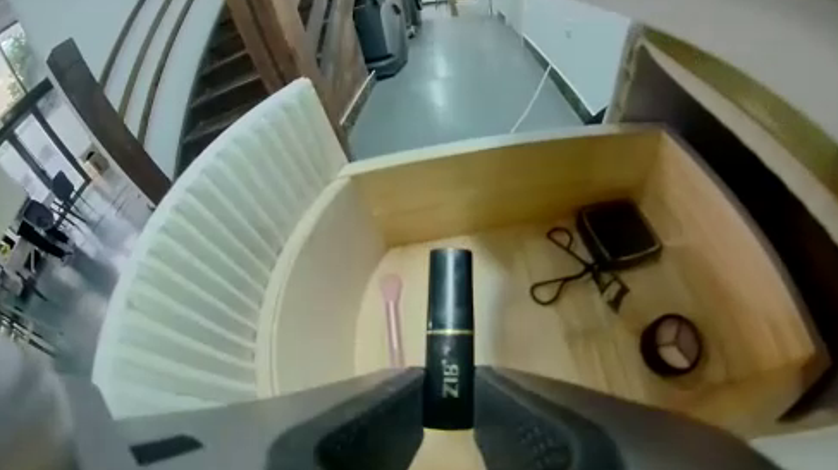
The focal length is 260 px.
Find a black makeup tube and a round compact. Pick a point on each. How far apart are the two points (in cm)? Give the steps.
Black makeup tube: at (448, 357), depth ~ 10.4 cm
Round compact: at (670, 343), depth ~ 16.5 cm
Difference across the image ~ 18.1 cm
Depth difference = 16.5 - 10.4 = 6.1 cm
Total distance = sqrt(difference across the image**2 + depth difference**2) = sqrt(18.1**2 + 6.1**2) = 19.1 cm
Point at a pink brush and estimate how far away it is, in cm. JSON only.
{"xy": [391, 283], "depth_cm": 24.3}
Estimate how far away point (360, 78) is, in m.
1.617
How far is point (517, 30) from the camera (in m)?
2.394
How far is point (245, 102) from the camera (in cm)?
130.4
